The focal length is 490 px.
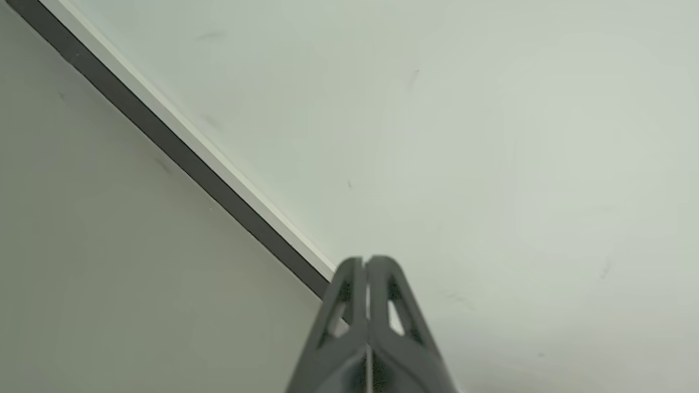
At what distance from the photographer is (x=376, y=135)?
27.49 inches

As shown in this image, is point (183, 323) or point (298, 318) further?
point (298, 318)

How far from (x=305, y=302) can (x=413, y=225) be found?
0.236 metres

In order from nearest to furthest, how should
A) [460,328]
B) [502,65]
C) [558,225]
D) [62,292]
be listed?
[62,292]
[502,65]
[558,225]
[460,328]

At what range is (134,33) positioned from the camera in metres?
0.672

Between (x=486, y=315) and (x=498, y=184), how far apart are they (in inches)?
10.40

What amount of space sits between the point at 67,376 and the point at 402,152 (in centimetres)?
49.0

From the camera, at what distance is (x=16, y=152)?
0.574 m

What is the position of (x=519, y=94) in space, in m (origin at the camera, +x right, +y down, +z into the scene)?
(0.219, -0.130, 0.639)

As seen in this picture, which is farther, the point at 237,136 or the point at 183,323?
the point at 237,136

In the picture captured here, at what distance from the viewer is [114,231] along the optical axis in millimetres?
620

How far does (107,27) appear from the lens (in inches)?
26.47

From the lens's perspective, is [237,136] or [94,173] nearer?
[94,173]

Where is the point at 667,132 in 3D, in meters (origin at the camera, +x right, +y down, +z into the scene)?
(0.413, -0.084, 0.634)

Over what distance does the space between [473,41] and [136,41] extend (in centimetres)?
44.3

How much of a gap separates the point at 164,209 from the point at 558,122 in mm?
554

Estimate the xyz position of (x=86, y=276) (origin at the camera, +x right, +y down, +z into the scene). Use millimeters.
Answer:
(-302, 93, 561)

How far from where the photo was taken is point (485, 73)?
63.2 cm

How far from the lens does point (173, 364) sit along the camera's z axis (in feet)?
1.924

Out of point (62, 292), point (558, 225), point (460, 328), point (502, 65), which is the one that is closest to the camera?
point (62, 292)

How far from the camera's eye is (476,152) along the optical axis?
2.261ft

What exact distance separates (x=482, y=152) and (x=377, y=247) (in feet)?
0.756

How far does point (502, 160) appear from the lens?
68.8 centimetres
